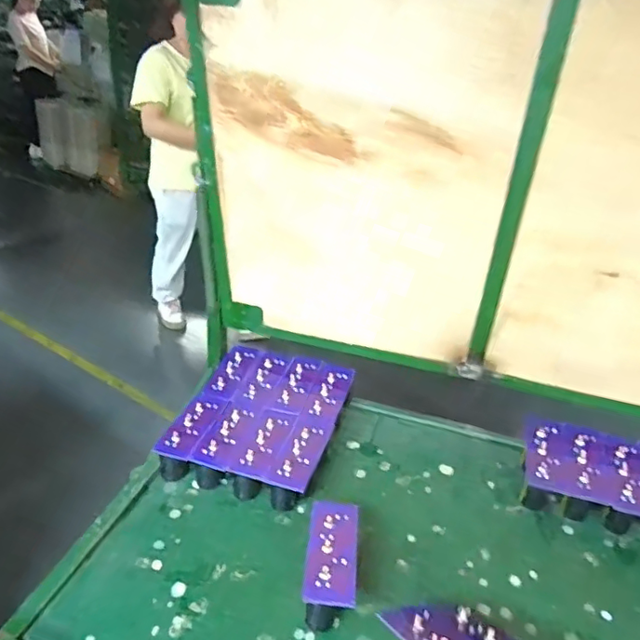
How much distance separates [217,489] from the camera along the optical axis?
762 millimetres

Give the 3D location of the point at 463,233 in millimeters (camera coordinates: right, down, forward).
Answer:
(190, -114, 726)

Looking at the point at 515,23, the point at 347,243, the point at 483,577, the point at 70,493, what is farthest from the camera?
the point at 70,493

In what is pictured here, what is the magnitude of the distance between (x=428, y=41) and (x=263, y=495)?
0.595 meters

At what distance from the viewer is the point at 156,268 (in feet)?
8.079

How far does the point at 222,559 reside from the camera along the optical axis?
2.170 ft

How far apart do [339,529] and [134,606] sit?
23.8 centimetres

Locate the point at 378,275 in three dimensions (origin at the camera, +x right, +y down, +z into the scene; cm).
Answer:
(9.0, -6.9, 85.2)

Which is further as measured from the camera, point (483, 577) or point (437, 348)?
point (437, 348)

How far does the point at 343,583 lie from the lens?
58.1 cm

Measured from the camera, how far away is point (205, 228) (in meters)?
0.846

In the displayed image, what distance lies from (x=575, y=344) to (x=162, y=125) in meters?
1.715

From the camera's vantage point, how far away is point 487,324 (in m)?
0.786

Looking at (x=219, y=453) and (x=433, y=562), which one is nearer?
(x=433, y=562)

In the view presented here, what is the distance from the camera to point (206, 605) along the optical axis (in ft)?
1.984

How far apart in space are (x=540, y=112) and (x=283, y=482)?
53.8 cm

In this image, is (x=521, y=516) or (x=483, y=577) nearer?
(x=483, y=577)

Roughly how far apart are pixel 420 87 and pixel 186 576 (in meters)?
0.622

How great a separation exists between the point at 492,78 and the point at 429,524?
1.808 ft

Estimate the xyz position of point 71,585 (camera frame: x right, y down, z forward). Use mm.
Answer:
(-276, 295, 609)

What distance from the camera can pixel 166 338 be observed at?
107.39 inches

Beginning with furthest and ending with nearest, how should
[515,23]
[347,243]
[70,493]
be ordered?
[70,493], [347,243], [515,23]

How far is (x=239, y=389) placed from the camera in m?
0.875
